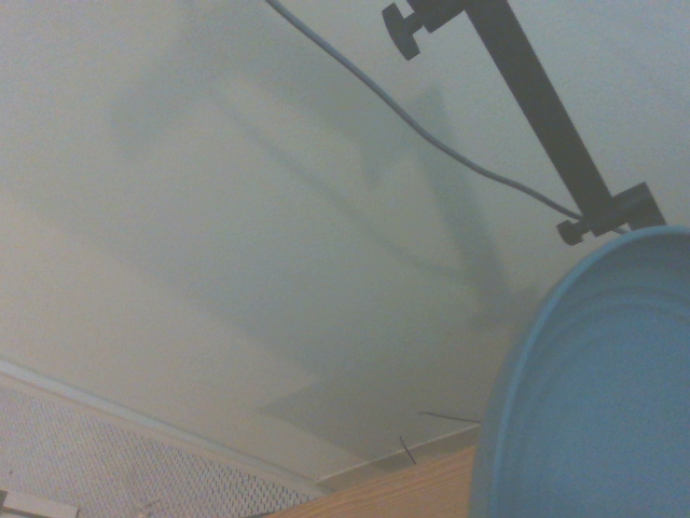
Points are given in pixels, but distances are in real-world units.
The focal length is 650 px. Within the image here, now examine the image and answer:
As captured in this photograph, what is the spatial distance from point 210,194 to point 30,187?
0.183 meters

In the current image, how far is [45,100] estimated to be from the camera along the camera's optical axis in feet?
1.984

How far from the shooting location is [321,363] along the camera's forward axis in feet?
3.396

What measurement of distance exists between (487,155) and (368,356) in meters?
0.439

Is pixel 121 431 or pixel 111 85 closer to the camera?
pixel 111 85

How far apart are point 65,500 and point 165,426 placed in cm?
127.0

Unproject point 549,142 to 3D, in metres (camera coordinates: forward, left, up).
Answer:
(0.501, -0.158, 0.095)

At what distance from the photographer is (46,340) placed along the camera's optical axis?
3.014 feet

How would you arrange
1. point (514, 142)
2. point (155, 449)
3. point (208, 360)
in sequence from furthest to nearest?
point (155, 449), point (208, 360), point (514, 142)

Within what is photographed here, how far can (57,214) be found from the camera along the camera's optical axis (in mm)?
721

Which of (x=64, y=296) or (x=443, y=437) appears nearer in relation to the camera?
(x=64, y=296)

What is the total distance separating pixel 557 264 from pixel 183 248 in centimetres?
48.3

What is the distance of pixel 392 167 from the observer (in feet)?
2.300

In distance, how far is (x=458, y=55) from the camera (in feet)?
1.956

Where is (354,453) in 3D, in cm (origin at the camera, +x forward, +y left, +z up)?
(136.2, -2.6, -39.0)

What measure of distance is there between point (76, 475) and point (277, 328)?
1.614 m

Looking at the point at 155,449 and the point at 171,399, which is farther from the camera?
the point at 155,449

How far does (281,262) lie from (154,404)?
1.435 ft

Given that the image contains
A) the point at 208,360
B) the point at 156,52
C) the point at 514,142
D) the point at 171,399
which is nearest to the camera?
the point at 156,52

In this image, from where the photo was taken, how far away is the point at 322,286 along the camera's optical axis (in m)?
0.866

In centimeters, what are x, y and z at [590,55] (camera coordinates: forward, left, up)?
(60.2, -22.7, 19.3)

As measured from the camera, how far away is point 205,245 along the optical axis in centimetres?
77.9

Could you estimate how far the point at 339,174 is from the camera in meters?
0.702
